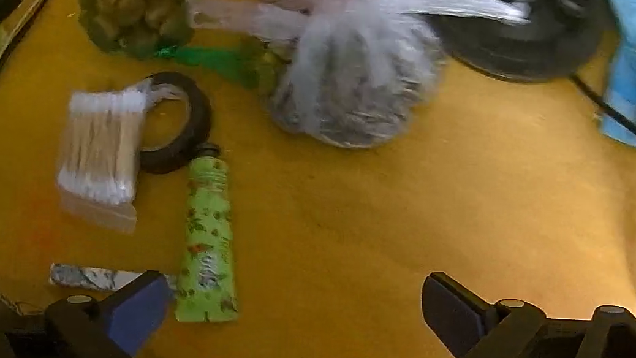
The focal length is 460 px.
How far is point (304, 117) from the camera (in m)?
0.282
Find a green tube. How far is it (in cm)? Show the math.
Position in the image: (204, 291)
Edges: (206, 144), (206, 321)
Span in the image = 321 - 144 = 177 px
Physical span ≈ 11.1 cm
Distance from the camera = focal length * physical span / span in the image = 460 * 11.1 / 177 = 28.8 cm
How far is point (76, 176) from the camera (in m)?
0.295
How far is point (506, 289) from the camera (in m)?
0.242
